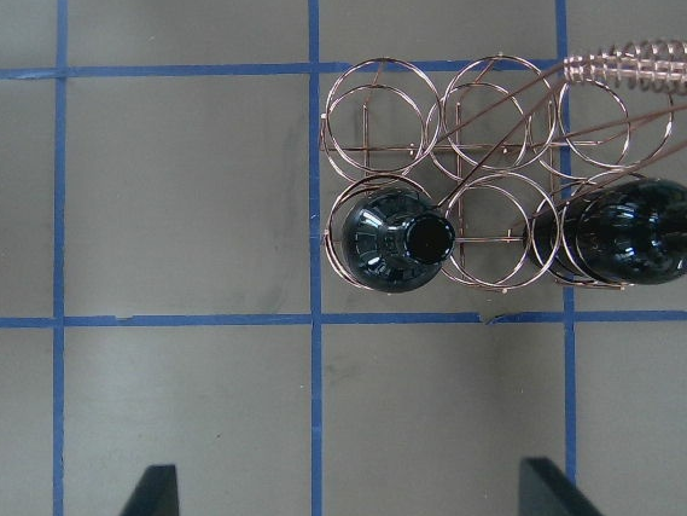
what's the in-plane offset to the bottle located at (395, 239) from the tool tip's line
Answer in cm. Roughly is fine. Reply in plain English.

Depth aside, aligning with the bottle located at (395, 239) needs a move of 4 cm to the right and 6 cm up.

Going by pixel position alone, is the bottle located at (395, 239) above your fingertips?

Yes.

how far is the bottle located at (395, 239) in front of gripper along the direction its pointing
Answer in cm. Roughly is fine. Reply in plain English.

The approach-axis offset between the TCP and the bottle located at (395, 239) is 15 cm.

